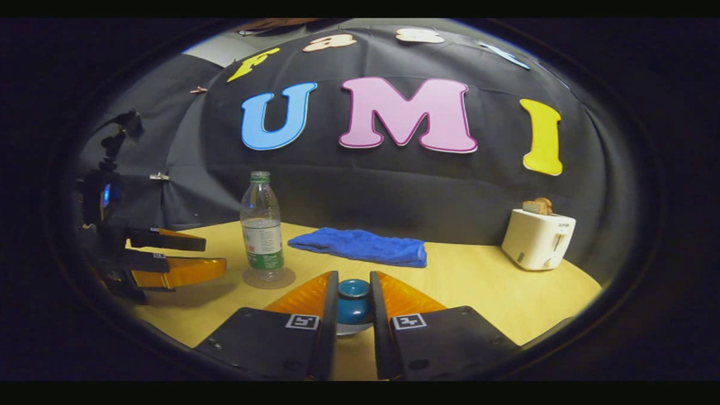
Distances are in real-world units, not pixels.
Report the point-to-point distance between the spot at pixel [400, 124] and the spot at pixel [285, 321]. Answer: 49.0 centimeters
Compute the depth of the spot at pixel [400, 124] in camera coordinates. Answer: 42.3 centimeters
Relative to the camera, is the spot at pixel [385, 109] farther off than the spot at pixel [318, 199]? Answer: no
distance camera the spot at pixel [435, 139] Answer: 41.4 centimeters
distance camera the spot at pixel [373, 123] Answer: 43.7 centimeters
